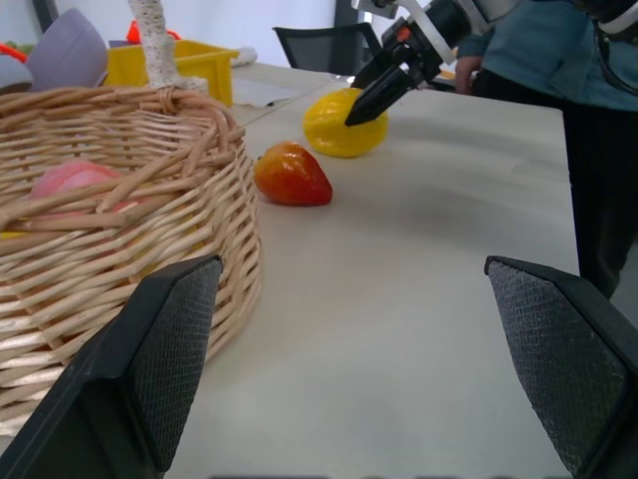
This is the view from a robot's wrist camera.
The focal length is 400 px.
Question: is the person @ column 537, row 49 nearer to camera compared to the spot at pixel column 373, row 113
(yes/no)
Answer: No.

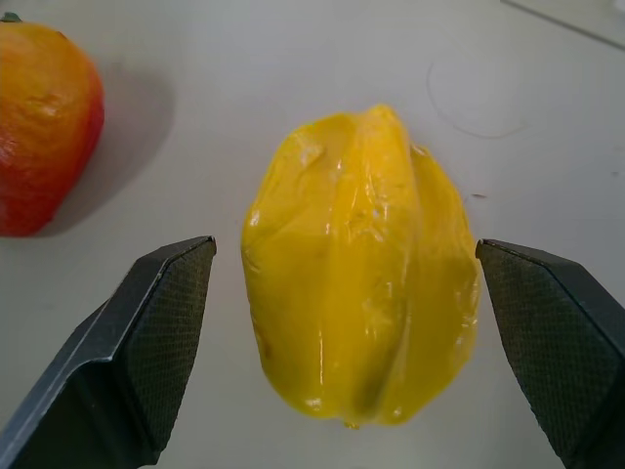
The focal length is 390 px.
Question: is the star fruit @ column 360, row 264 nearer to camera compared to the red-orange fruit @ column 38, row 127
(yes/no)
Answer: Yes.

